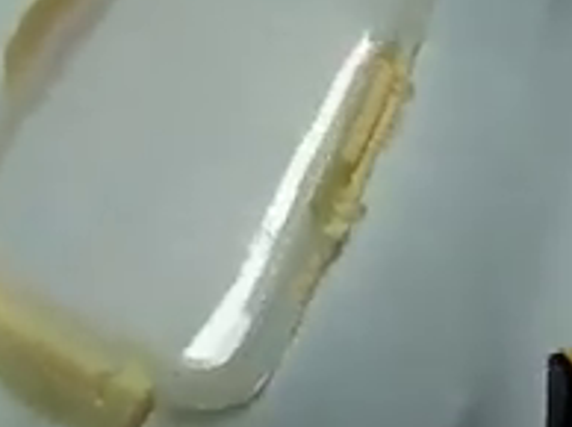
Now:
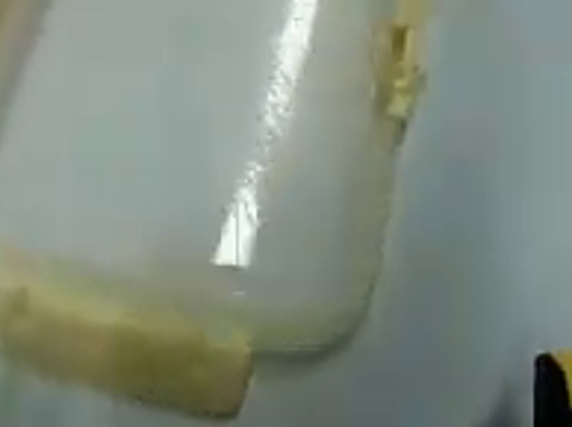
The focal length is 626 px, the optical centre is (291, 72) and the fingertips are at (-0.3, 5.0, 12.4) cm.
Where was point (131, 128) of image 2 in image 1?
[108, 187]
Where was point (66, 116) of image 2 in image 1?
[55, 164]
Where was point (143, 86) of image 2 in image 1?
[126, 156]
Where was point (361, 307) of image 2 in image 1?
[261, 385]
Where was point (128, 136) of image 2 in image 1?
[103, 193]
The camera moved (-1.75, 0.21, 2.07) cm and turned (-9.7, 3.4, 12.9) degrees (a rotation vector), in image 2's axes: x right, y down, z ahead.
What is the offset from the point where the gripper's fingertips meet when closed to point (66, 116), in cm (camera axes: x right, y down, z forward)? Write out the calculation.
Match in image 1: (55, 164)
Lens distortion: too large to triangulate
Depth ≈ 15.1 cm
Right of the camera ≈ -5.7 cm
Down from the camera ≈ 1.1 cm
From the fingertips = (right, down, depth) - fingertips = (-5.7, 1.1, 15.1) - (-0.3, 5.0, 12.4) = (-5.4, -3.9, 2.7) cm
Would closing now pinch that exact spot? no
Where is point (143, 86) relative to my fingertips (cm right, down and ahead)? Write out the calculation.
Match in image 1: (126, 156)
Lens distortion: small
Corrected for the turn = (126, 156) rotated by (9.7, -3.4, -12.9) degrees = (100, 90)
Parallax in x = 100 - 143 = -43 px
Pixels from centre = 100 - 291 = -191 px
Depth = (focal length × move right - pixels from centre × move ahead) / parallax = (626 × (-1.75) - (-191) × 2.07) / (-43) = (-1095.5 - (-395.37)) / (-43) = -700.13 / (-43) = 16.3 cm
Right of the camera = (x - centre x) × depth / focal length = (143 - 291) × 16.3 / 626 = -3.9 cm
Down from the camera = (y - centre y) × depth / focal length = (86 - 72) × 16.3 / 626 = 0.4 cm
From the fingertips = (right, down, depth) - fingertips = (-3.9, 0.4, 16.3) - (-0.3, 5.0, 12.4) = (-3.6, -4.6, 3.9) cm
Would closing now pinch that exact spot? no
